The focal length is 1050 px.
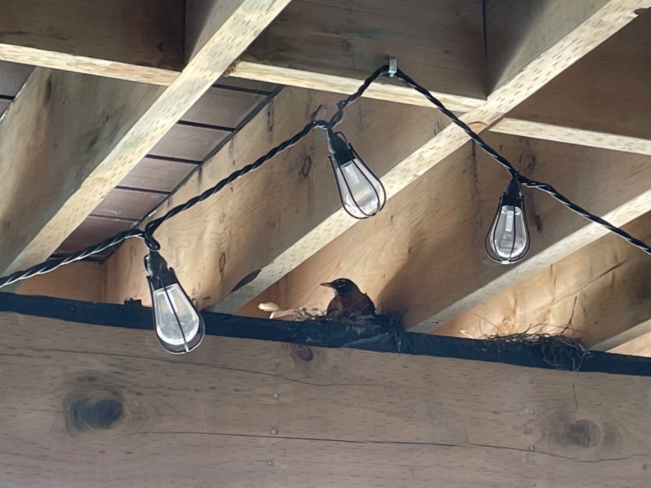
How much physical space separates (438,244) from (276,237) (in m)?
0.38

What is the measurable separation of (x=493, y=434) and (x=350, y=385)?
1.09 ft

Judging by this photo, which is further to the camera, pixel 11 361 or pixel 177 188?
pixel 177 188

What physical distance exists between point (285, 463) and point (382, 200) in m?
0.71

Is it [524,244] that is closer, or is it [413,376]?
[524,244]

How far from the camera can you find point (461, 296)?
2184 millimetres

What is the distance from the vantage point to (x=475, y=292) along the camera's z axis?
216 cm

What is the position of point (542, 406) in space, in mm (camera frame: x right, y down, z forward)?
(475, 356, 2293)

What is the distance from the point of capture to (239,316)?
82.5 inches

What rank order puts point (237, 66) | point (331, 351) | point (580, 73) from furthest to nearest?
1. point (331, 351)
2. point (580, 73)
3. point (237, 66)

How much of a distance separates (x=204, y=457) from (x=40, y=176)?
602mm

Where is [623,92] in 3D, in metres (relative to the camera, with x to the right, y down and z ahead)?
(0.49, -0.25, 1.71)

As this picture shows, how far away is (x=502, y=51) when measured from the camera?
158cm

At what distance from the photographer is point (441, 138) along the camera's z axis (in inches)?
65.2

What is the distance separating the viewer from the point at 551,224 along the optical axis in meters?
2.01

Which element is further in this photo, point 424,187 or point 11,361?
point 424,187

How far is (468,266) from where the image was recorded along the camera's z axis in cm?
218

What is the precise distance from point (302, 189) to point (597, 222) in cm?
62

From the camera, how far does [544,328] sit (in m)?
2.50

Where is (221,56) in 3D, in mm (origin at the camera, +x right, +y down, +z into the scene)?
(-136, -246, 1369)

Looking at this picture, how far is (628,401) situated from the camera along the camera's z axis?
2379mm

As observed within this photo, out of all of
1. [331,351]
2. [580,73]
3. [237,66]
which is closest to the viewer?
[237,66]

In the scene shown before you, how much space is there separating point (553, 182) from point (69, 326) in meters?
0.95
